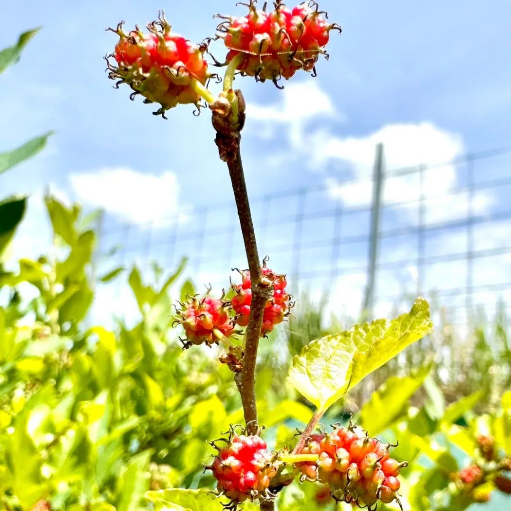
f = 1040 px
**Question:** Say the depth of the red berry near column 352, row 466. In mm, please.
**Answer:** Looks like 163 mm.

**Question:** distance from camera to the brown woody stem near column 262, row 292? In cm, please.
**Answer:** Around 16.0 cm.

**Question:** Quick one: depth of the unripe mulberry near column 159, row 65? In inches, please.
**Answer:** It's about 6.3 in away.

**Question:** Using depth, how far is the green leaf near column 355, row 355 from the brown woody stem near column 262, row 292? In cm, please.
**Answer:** It comes to 2.8 cm.

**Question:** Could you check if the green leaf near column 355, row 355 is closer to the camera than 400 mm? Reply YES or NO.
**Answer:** YES

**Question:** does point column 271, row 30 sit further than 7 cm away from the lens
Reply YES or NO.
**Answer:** YES

